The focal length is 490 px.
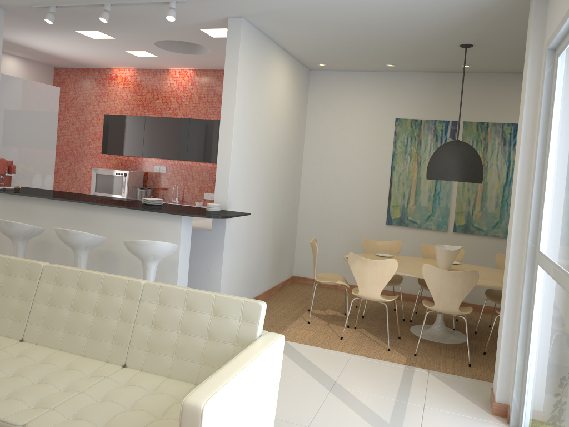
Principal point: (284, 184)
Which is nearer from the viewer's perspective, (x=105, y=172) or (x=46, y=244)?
(x=46, y=244)

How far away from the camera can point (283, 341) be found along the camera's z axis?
2823mm

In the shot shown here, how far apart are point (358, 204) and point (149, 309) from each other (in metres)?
4.60

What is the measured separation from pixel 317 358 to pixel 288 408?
3.34 ft

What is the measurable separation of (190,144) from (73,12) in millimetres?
2718

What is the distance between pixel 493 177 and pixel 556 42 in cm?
354

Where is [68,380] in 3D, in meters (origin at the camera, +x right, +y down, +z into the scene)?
(-1.17, 1.06, 2.67)

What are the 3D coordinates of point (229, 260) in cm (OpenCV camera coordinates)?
(-59, 81, 522)

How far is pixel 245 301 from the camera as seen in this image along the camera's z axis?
2.78 meters

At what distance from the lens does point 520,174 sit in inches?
141

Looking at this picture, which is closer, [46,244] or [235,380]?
[235,380]

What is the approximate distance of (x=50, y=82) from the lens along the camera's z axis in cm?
888

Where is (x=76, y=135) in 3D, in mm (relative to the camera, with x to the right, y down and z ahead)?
(-3699, -864, 8767)

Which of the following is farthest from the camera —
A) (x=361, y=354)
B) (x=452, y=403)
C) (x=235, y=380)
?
(x=361, y=354)

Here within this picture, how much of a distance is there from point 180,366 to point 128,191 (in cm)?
553

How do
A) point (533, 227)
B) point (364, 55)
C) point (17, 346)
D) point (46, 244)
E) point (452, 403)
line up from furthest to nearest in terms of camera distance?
1. point (364, 55)
2. point (46, 244)
3. point (452, 403)
4. point (533, 227)
5. point (17, 346)

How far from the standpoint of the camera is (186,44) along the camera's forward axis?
22.9 ft

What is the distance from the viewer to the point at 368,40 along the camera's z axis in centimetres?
549

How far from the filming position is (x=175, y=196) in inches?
319

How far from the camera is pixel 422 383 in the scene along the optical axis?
161 inches

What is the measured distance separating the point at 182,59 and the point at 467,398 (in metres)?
5.78

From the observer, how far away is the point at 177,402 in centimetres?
253

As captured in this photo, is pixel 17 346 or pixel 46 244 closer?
pixel 17 346
